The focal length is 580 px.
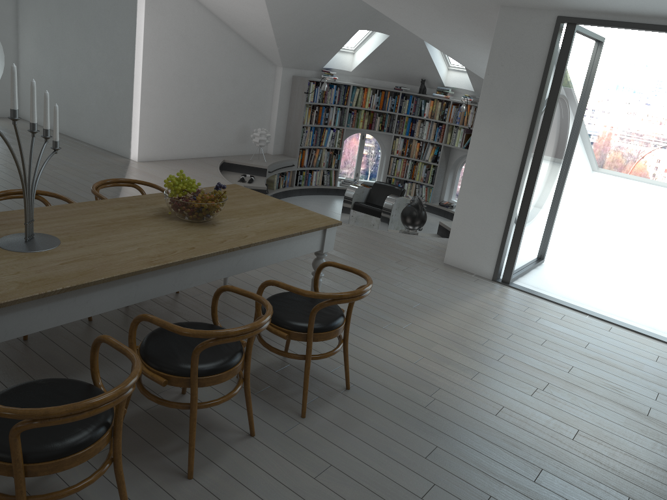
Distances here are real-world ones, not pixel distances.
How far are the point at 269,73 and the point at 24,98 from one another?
162 inches

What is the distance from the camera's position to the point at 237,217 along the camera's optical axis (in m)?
3.56

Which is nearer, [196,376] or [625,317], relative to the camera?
[196,376]

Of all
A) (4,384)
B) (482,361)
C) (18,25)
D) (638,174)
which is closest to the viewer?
(4,384)

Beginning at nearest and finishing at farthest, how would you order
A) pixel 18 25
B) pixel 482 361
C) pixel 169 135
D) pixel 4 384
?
pixel 4 384 → pixel 482 361 → pixel 169 135 → pixel 18 25

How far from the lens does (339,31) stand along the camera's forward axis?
882 cm

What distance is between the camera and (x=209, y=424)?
288cm

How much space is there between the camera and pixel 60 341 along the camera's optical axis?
340cm

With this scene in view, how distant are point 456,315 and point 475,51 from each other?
3.09 metres

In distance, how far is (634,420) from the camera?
3510mm

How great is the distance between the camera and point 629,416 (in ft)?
11.6

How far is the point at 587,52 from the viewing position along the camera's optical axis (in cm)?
1855

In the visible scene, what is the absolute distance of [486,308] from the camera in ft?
15.9

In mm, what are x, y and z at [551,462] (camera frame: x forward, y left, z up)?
(2998, -1131, -1194)

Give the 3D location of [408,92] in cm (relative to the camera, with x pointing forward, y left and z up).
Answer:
(1032, -134, 250)

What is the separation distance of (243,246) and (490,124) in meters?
3.13

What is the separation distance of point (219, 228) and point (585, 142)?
589 centimetres

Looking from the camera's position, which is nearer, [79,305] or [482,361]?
[79,305]

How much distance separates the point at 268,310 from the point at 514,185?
11.2ft

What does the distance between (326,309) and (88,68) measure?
6.86 m

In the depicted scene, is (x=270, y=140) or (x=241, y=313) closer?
(x=241, y=313)

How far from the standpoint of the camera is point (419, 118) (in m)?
10.5

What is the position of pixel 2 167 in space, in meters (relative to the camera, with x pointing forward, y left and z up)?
(6.75, 3.86, 0.76)
